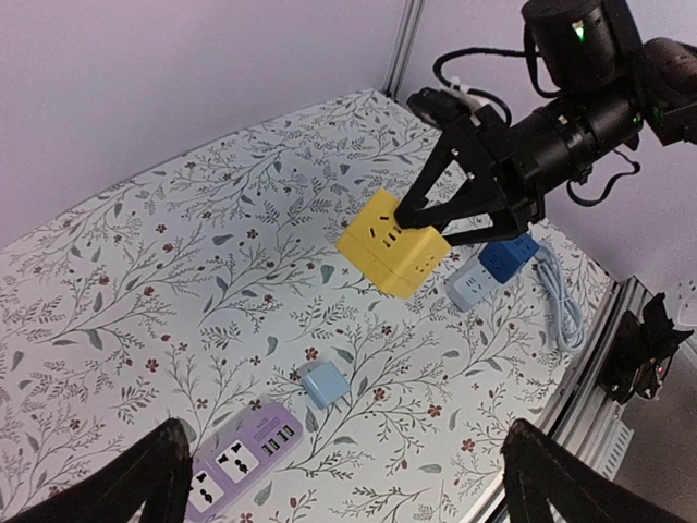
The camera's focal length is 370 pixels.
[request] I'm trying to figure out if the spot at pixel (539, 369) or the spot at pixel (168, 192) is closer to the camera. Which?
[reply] spot at pixel (539, 369)
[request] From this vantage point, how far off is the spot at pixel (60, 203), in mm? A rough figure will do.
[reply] 480
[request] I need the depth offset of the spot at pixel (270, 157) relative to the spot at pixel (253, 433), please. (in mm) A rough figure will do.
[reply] 294
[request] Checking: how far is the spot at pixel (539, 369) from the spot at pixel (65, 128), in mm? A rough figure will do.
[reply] 777
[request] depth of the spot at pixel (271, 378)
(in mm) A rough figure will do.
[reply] 417
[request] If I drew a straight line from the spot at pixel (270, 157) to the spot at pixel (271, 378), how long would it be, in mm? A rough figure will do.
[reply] 394
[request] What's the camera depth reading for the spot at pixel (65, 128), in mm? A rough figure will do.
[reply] 411
